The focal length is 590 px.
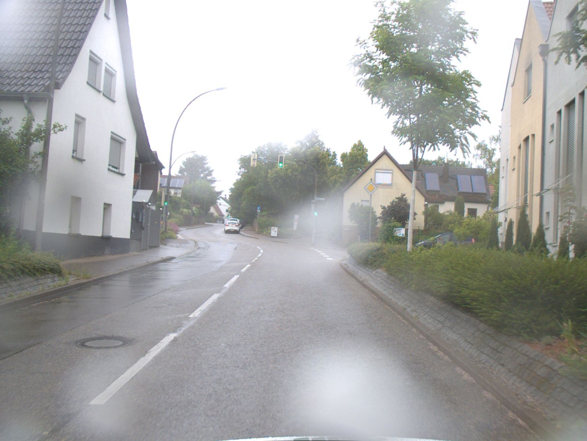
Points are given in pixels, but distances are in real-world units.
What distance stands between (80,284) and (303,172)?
175ft

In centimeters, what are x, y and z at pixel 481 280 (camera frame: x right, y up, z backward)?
(226, -69, -704)

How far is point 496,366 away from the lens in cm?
589

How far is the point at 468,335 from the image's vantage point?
7.08m

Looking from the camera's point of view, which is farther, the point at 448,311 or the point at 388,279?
the point at 388,279

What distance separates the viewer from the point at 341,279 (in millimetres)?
15781

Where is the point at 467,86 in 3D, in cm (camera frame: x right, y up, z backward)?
(461, 336, -1557)

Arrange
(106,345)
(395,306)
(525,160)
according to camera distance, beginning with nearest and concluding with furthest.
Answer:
(106,345)
(395,306)
(525,160)

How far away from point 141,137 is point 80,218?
225 inches

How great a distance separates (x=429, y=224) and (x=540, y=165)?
23.4 m

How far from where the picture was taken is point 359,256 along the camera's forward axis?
60.1 feet

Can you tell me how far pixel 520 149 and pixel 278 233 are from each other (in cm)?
3967

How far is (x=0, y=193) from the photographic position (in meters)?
14.8

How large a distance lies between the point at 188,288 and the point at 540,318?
858 centimetres

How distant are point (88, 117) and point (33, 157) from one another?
3044 millimetres

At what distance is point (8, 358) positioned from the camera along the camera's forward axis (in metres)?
6.40

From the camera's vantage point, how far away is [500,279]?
22.2ft

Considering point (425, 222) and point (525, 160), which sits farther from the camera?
point (425, 222)

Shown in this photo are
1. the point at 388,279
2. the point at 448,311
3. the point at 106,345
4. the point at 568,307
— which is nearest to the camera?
the point at 568,307

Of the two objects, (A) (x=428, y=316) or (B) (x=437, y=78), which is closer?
(A) (x=428, y=316)

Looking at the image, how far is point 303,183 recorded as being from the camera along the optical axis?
66.6 m

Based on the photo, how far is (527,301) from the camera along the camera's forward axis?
256 inches

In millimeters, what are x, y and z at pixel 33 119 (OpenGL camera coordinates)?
(-6718, 2479, -15478)
